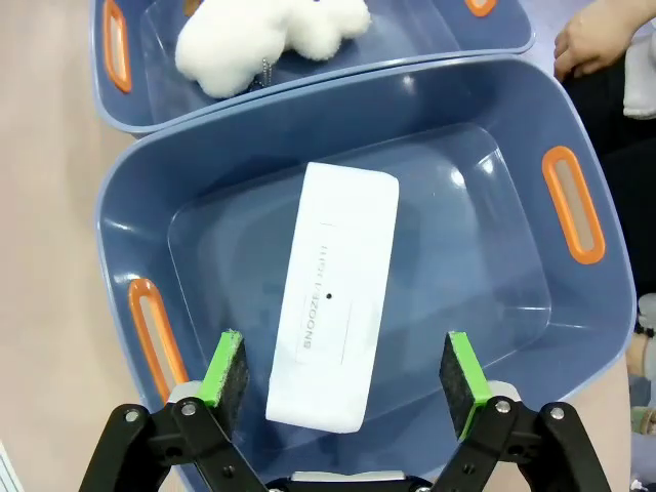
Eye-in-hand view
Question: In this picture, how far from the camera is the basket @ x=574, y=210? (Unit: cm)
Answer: 21.3 cm.

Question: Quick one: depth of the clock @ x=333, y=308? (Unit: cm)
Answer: 16.8 cm.

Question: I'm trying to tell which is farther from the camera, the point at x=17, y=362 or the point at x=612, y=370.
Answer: The point at x=612, y=370.

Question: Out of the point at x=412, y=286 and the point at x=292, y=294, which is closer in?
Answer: The point at x=292, y=294.

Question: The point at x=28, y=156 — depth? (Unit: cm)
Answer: 24.4 cm.

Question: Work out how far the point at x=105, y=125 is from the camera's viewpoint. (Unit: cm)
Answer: 25.4 cm.

